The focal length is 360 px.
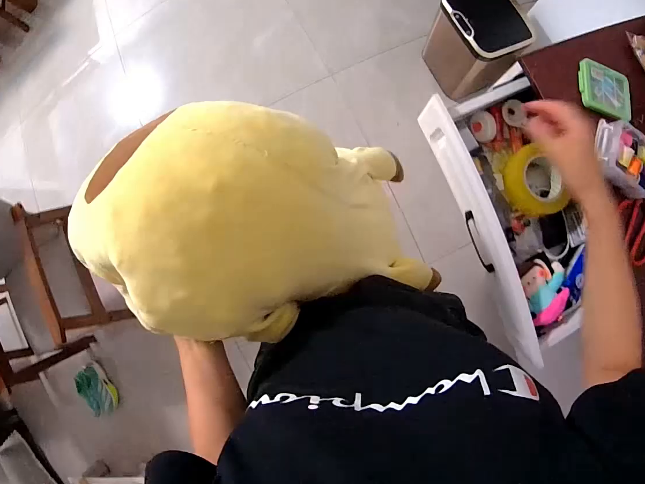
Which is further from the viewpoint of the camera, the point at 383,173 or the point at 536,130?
the point at 383,173

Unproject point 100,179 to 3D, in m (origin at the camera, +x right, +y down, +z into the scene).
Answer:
(-0.249, -0.069, 0.340)

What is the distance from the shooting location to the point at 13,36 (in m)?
1.340

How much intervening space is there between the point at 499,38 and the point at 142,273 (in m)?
1.039

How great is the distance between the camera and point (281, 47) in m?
1.234

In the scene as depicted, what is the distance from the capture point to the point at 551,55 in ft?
1.460

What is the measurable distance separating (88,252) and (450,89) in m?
1.235

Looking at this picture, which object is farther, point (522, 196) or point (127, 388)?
point (127, 388)

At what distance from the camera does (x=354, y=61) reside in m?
1.226

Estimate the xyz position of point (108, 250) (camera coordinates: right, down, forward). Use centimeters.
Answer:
(-21.3, 1.0, 30.9)

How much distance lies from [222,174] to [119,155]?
0.146 meters

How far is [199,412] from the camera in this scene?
1.162 ft

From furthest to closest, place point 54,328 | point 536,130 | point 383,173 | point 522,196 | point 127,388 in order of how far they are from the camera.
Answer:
1. point 127,388
2. point 54,328
3. point 383,173
4. point 522,196
5. point 536,130

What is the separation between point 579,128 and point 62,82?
224.2 cm

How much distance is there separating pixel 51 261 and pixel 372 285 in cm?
92.5

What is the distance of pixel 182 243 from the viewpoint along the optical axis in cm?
30.4

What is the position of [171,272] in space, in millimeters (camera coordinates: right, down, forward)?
(-137, 28, 305)

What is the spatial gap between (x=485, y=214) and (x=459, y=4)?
69.6 centimetres

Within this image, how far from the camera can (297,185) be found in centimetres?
37.5

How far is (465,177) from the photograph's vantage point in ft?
1.722

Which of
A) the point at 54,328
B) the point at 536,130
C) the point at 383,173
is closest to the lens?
the point at 536,130

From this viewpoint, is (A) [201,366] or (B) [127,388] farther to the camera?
(B) [127,388]

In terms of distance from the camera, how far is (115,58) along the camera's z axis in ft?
4.557
